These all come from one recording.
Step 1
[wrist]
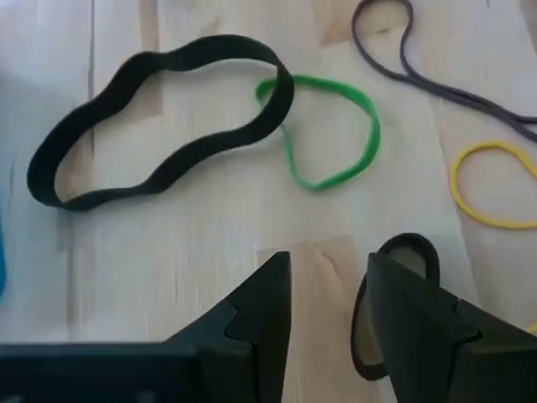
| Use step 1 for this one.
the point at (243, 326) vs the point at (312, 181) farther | The point at (312, 181). |
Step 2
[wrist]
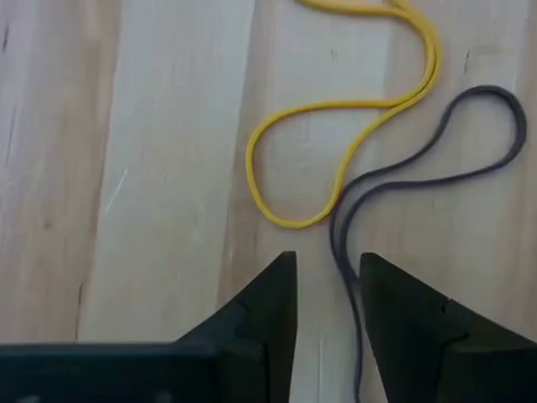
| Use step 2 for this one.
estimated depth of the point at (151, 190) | 0.125 m. |
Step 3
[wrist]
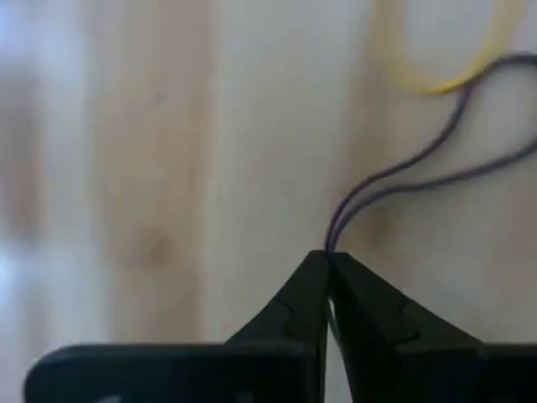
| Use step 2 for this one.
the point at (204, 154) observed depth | 0.123 m. |
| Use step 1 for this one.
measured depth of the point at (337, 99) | 0.168 m. |
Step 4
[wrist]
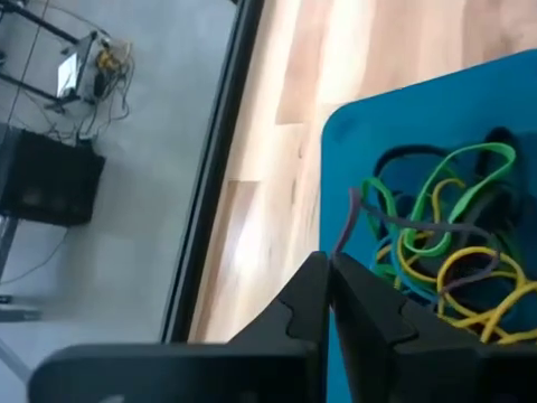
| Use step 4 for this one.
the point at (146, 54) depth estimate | 2.562 m. |
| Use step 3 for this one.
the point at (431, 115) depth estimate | 0.099 m. |
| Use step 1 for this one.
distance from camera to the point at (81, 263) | 0.194 m. |
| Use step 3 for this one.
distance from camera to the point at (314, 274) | 0.088 m. |
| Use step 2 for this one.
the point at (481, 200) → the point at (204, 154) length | 0.094 m. |
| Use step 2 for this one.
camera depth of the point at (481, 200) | 0.115 m. |
